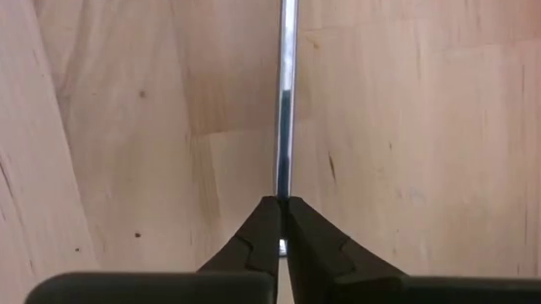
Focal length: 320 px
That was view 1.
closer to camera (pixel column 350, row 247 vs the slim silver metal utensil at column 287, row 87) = pixel column 350, row 247
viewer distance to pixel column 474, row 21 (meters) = 0.108
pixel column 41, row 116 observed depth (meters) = 0.099
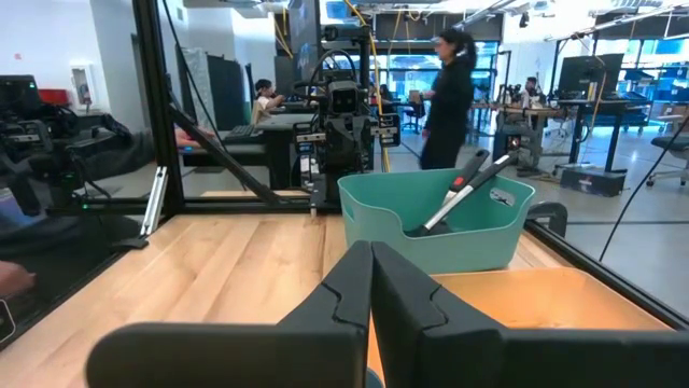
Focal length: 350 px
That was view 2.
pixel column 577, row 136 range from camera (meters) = 4.008
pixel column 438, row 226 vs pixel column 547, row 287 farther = pixel column 438, row 226
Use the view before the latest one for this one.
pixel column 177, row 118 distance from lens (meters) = 0.103
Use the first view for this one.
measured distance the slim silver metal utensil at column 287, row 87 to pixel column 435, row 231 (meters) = 0.078
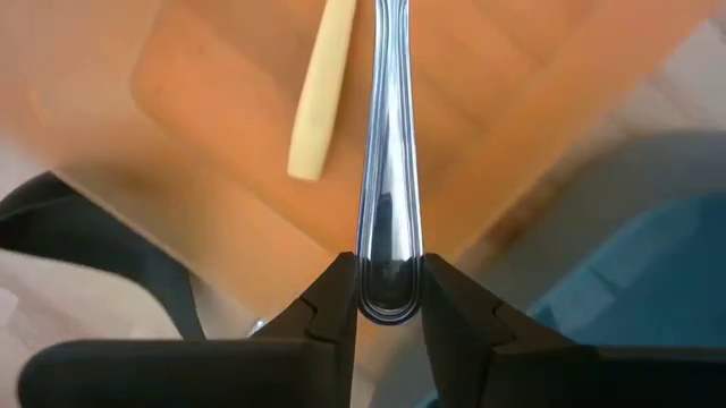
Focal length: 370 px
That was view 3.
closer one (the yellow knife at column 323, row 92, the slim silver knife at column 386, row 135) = slim silver knife
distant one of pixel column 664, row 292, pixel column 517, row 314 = pixel column 664, row 292
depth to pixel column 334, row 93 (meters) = 0.178
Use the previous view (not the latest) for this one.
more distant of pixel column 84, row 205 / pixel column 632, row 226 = pixel column 632, row 226
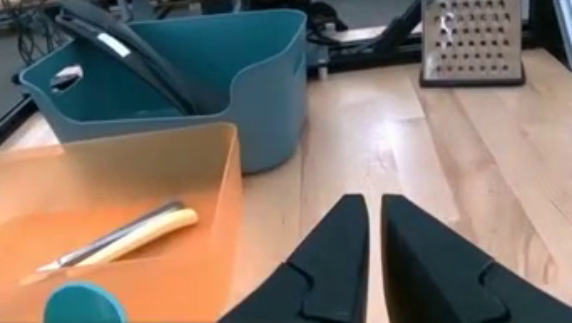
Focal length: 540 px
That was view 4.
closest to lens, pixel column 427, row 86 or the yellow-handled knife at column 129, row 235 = yellow-handled knife at column 129, row 235
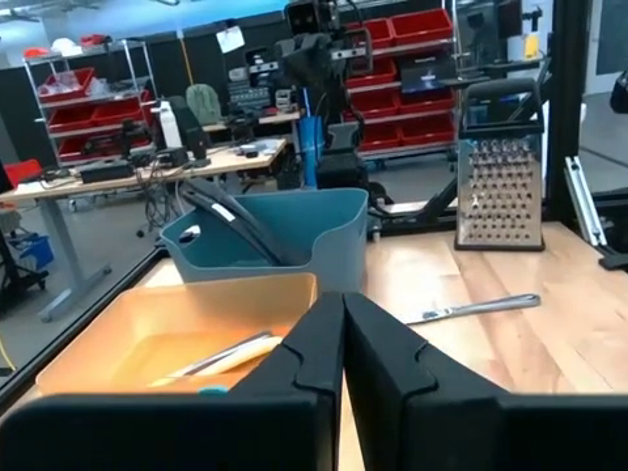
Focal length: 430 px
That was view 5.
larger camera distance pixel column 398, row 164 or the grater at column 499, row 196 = pixel column 398, row 164
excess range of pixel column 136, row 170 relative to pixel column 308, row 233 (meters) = 1.689
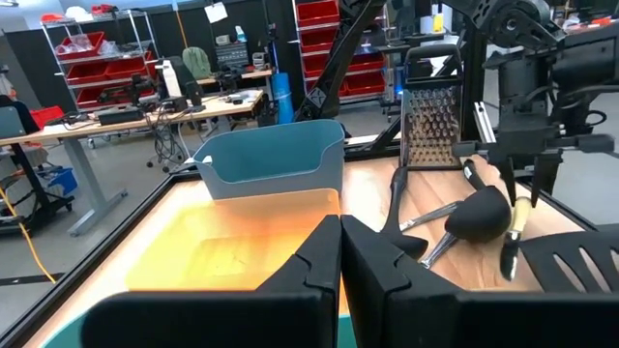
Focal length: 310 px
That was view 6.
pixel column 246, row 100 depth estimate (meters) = 2.382
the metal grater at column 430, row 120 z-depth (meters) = 0.659
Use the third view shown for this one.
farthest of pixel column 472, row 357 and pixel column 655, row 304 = pixel column 655, row 304
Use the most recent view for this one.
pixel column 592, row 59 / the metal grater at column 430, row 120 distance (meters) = 0.313
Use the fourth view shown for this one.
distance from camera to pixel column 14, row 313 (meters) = 0.381
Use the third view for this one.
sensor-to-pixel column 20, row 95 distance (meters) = 0.217
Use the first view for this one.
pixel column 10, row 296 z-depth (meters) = 0.109
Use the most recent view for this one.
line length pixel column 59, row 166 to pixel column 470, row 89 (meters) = 3.868
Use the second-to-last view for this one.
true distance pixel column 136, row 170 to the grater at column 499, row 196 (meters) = 2.192
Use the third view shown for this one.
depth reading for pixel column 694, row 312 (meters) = 0.207
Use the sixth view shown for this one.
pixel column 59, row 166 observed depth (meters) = 3.191
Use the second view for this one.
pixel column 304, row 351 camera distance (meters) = 0.033
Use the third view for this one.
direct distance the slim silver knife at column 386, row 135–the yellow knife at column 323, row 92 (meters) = 0.079
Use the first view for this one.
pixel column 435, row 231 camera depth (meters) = 0.121
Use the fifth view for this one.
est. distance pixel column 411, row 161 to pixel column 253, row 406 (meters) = 4.726
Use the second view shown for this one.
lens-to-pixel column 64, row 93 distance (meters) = 3.551
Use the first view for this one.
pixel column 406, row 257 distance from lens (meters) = 0.122
